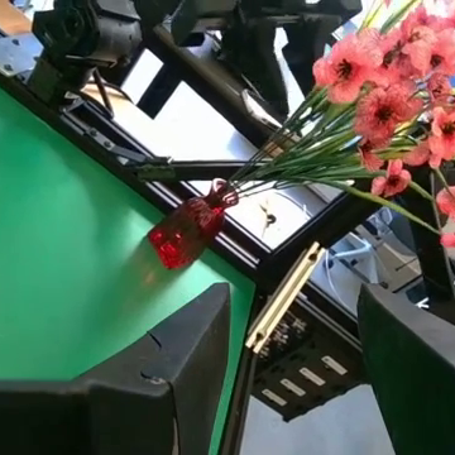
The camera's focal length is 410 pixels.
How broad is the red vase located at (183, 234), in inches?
2.3 inches.
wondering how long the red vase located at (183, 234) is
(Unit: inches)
4.6 inches.
